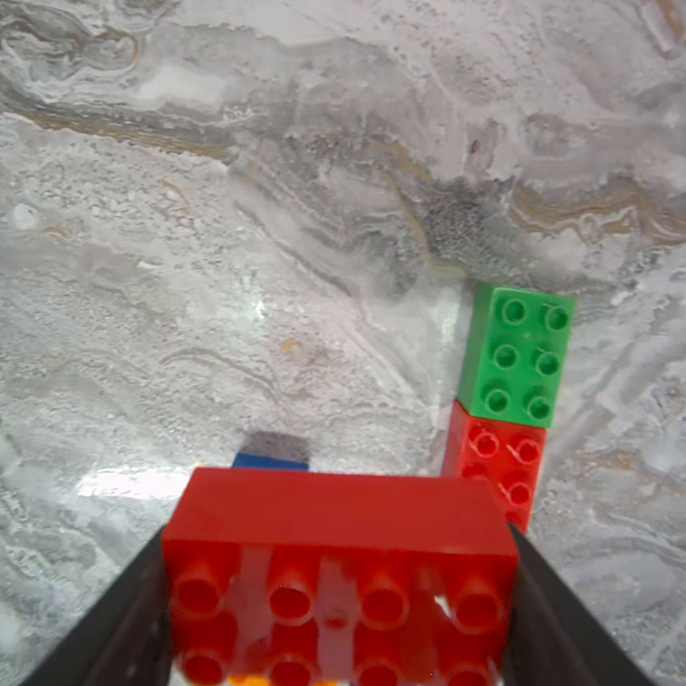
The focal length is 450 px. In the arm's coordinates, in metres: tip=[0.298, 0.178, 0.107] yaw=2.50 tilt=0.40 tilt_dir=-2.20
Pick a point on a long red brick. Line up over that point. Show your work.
Long red brick: at (343, 592)
Where the gripper would land: (334, 548)
Error right in the picture ≈ 0.002 m
Error up in the picture ≈ 0.004 m
Picture right, in the arm's axes = (cos(yaw), sin(yaw)) = (cos(2.50), sin(2.50)) = (-0.801, 0.598)
Picture up, in the arm's axes = (-sin(yaw), cos(yaw)) = (-0.598, -0.801)
Move = error right × picture right + error up × picture up = 0.002 × (-0.801, 0.598) + 0.004 × (-0.598, -0.801) = (-0.004, -0.002) m
Target = tip + move = (0.298, 0.178) + (-0.004, -0.002) = (0.294, 0.176) m
Distance to move = √((-0.004)² + (-0.002)²) = 0.004 m
Lined up already (within 0.02 m)? 0.004 < 0.02, so yes
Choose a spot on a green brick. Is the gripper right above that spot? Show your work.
Green brick: at (517, 356)
Where the gripper would land: (334, 548)
Error right in the picture ≈ 0.067 m
Error up in the picture ≈ 0.026 m
Picture right, in the arm's axes = (cos(yaw), sin(yaw)) = (cos(2.50), sin(2.50)) = (-0.801, 0.598)
Picture up, in the arm's axes = (-sin(yaw), cos(yaw)) = (-0.598, -0.801)
Move = error right × picture right + error up × picture up = 0.067 × (-0.801, 0.598) + 0.026 × (-0.598, -0.801) = (-0.069, 0.019) m
Target = tip + move = (0.298, 0.178) + (-0.069, 0.019) = (0.229, 0.197) m
Distance to move = √((-0.069)² + 0.019²) = 0.072 m
Lined up (within 0.02 m)? 0.072 ≥ 0.02, so no
